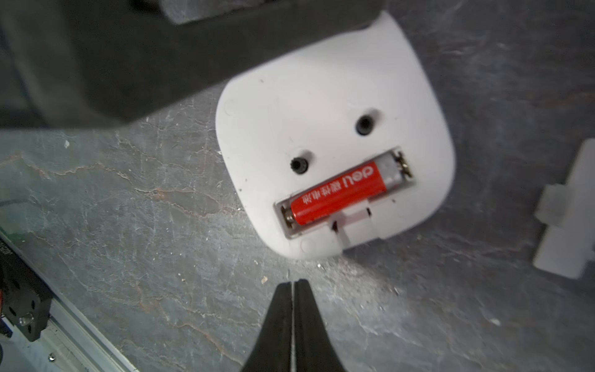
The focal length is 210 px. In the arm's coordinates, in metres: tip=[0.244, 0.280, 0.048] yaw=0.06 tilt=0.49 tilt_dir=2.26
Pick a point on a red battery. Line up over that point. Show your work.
Red battery: at (338, 192)
Going straight down, the gripper lands at: (313, 258)
Error right in the image ≈ 0.018 m
Error up in the image ≈ 0.046 m
Image right, in the arm's axes = (cos(yaw), sin(yaw)) = (cos(0.06), sin(0.06)) = (0.998, 0.060)
Image up, in the arm's axes = (-sin(yaw), cos(yaw)) = (-0.060, 0.998)
Move = error right * image right + error up * image up = 0.018 * (0.998, 0.060) + 0.046 * (-0.060, 0.998) = (0.015, 0.047) m
New position = tip + move = (0.244, 0.280) + (0.015, 0.047) = (0.259, 0.327) m
Distance to move = sqrt(0.015^2 + 0.047^2) = 0.049 m
Lined up already (within 0.02 m)? 0.049 >= 0.02, so no
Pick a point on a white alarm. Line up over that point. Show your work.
White alarm: at (321, 129)
Going straight down, the gripper lands at: (313, 258)
Error right in the image ≈ 0.010 m
Error up in the image ≈ 0.072 m
Image right, in the arm's axes = (cos(yaw), sin(yaw)) = (cos(0.06), sin(0.06)) = (0.998, 0.060)
Image up, in the arm's axes = (-sin(yaw), cos(yaw)) = (-0.060, 0.998)
Move = error right * image right + error up * image up = 0.010 * (0.998, 0.060) + 0.072 * (-0.060, 0.998) = (0.006, 0.072) m
New position = tip + move = (0.244, 0.280) + (0.006, 0.072) = (0.250, 0.352) m
Distance to move = sqrt(0.006^2 + 0.072^2) = 0.072 m
Lined up already (within 0.02 m)? 0.072 >= 0.02, so no
